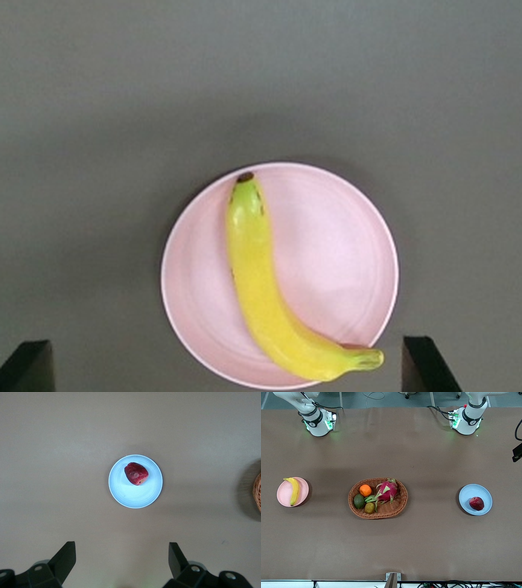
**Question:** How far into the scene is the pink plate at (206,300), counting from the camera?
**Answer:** 50.4cm

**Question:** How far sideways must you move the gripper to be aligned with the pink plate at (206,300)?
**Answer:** left 3.8cm

